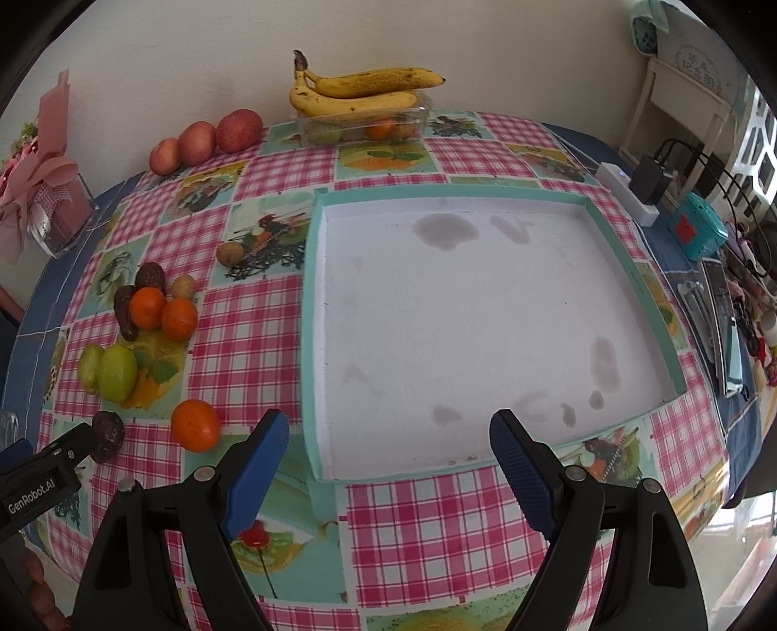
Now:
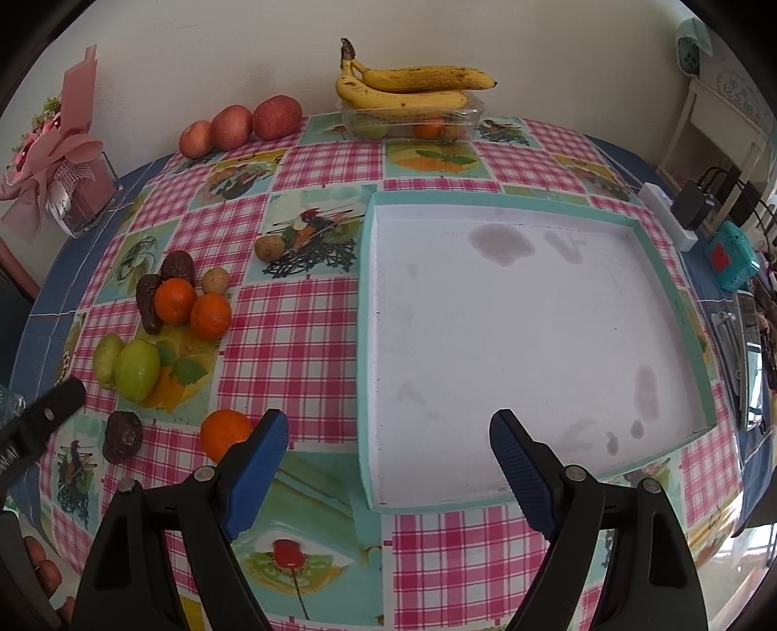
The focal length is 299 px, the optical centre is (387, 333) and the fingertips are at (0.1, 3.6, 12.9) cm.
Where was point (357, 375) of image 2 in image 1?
[302, 361]
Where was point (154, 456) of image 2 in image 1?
[135, 452]
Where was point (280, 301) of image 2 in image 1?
[240, 301]
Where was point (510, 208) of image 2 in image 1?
[455, 197]
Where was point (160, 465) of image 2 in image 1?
[140, 459]
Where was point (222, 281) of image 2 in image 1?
[188, 287]
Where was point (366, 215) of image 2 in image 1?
[313, 216]
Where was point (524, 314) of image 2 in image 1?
[468, 295]
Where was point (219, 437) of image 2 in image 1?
[188, 427]
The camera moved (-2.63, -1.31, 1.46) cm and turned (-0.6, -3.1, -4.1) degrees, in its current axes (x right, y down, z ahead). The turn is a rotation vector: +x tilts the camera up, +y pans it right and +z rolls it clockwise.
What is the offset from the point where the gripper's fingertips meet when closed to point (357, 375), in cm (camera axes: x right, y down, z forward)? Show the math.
In image 1: (302, 361)
Lens distortion: too large to triangulate
Depth ≈ 15.8 cm
Right of the camera = (x - centre x) · depth / focal length = (357 - 387) · 15.8 / 299 = -1.6 cm
Down from the camera = (y - centre y) · depth / focal length = (375 - 333) · 15.8 / 299 = 2.2 cm
Offset = (right, down, depth) - fingertips = (-1.6, 2.2, 15.8) - (0.1, 3.6, 12.9) = (-1.7, -1.4, 2.9) cm
Would the fingertips close on that exact spot? no
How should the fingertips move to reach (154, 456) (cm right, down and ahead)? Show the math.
In image 1: (135, 452)
Lens distortion: too large to triangulate
Depth ≈ 16.1 cm
Right of the camera ≈ -17.7 cm
Down from the camera ≈ 9.4 cm
Offset = (right, down, depth) - fingertips = (-17.7, 9.4, 16.1) - (0.1, 3.6, 12.9) = (-17.8, 5.8, 3.2) cm
Would the fingertips close on that exact spot? no
